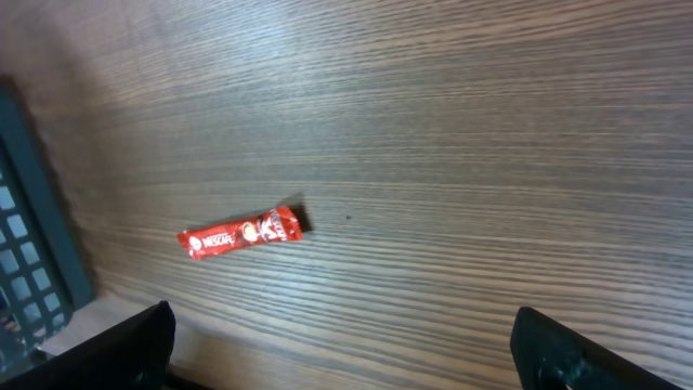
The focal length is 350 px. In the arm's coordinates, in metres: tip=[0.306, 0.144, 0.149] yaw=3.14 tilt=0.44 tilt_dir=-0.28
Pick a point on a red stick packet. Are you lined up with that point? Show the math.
Red stick packet: at (273, 226)
Where the gripper would land: (443, 179)
Offset right in the image ≈ -0.132 m
Offset up in the image ≈ -0.053 m
Image right, in the arm's axes = (cos(yaw), sin(yaw)) = (cos(3.14), sin(3.14)) = (-1.000, 0.002)
Image up, in the arm's axes = (-sin(yaw), cos(yaw)) = (-0.002, -1.000)
Move = offset right * image right + offset up * image up = -0.132 * (-1.000, 0.002) + (-0.053) * (-0.002, -1.000) = (0.132, 0.053) m
Target = tip + move = (0.306, 0.144) + (0.132, 0.053) = (0.438, 0.197) m
Length of the move = sqrt(0.132^2 + 0.053^2) = 0.142 m
Lined up (within 0.02 m)? 0.142 >= 0.02, so no
